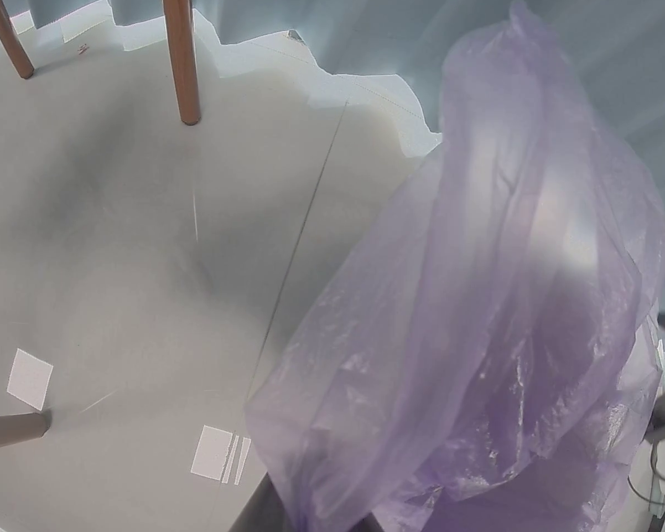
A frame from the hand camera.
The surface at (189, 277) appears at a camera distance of 0.293 m.
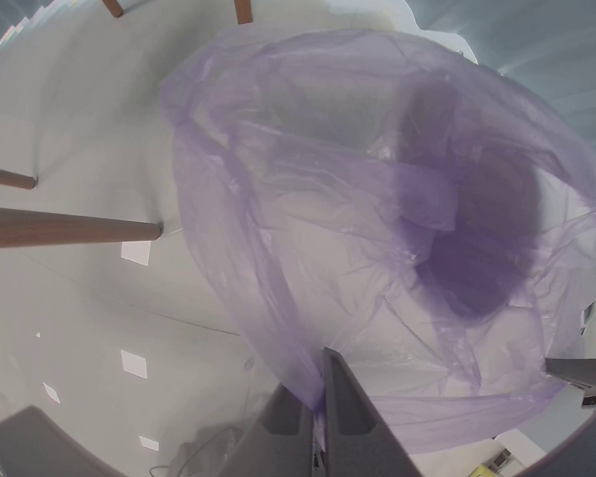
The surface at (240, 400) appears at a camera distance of 0.354 m.
